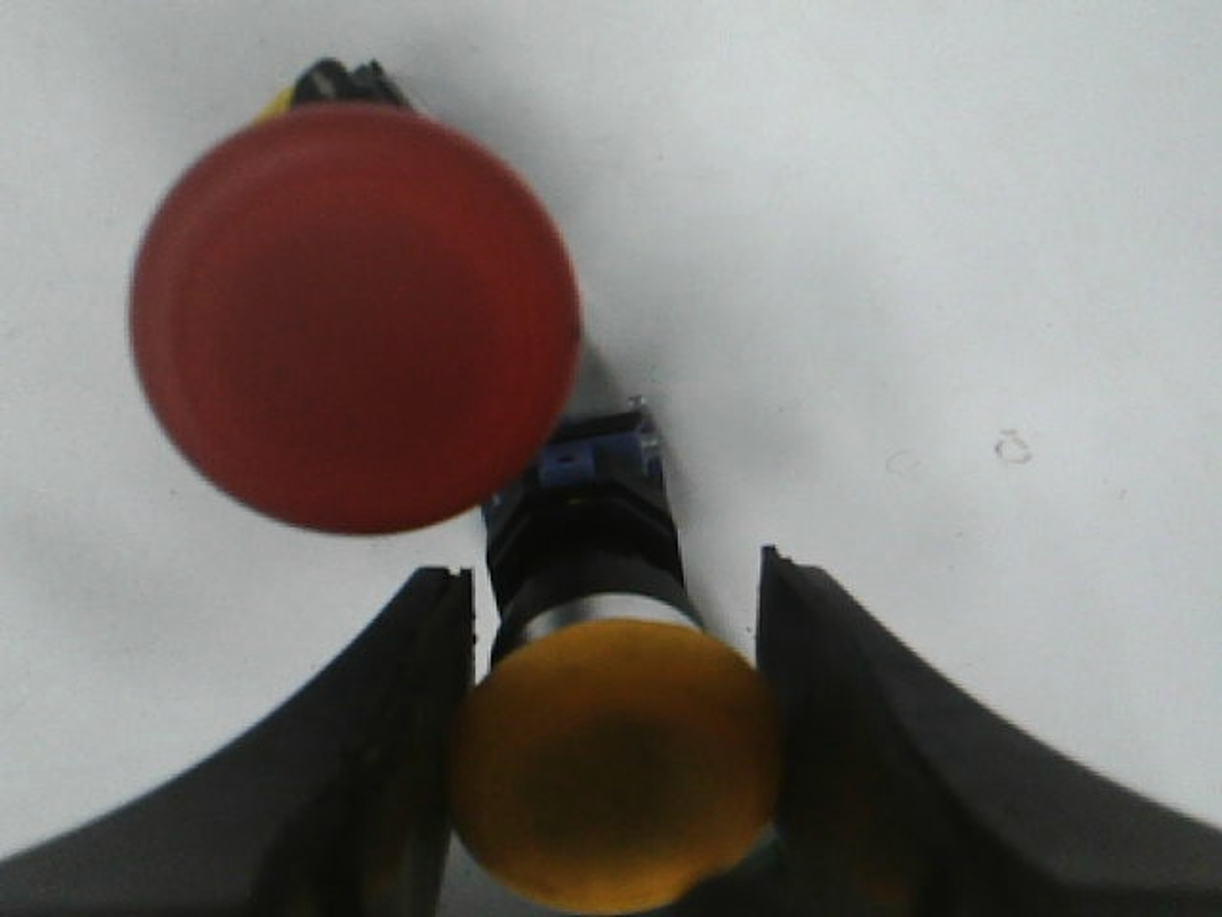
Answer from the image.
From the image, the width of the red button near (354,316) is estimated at 4 centimetres.
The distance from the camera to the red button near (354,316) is 8 centimetres.
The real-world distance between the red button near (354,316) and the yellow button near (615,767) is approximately 5 centimetres.
